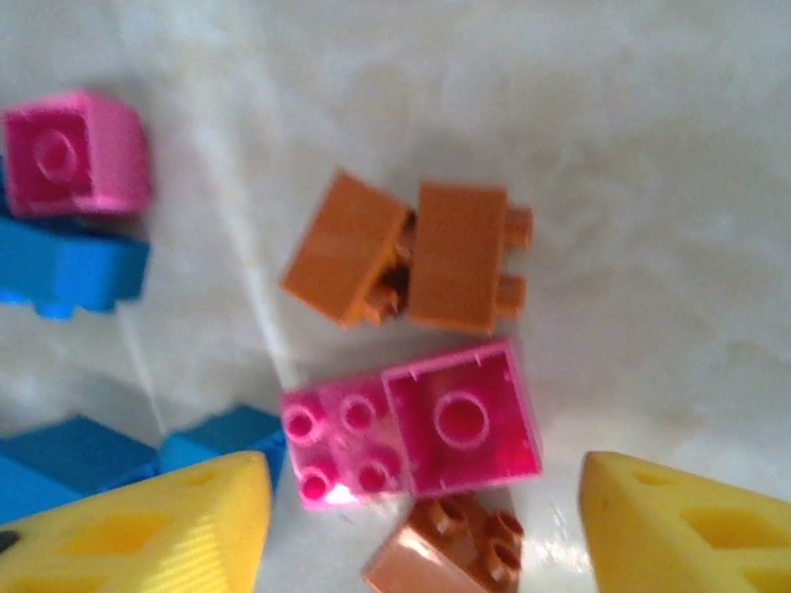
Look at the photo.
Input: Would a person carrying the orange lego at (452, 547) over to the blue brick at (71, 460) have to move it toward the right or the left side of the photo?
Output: left
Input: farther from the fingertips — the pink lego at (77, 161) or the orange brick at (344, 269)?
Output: the pink lego
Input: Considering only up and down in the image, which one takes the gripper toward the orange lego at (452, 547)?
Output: down
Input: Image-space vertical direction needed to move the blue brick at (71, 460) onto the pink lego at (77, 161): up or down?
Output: up
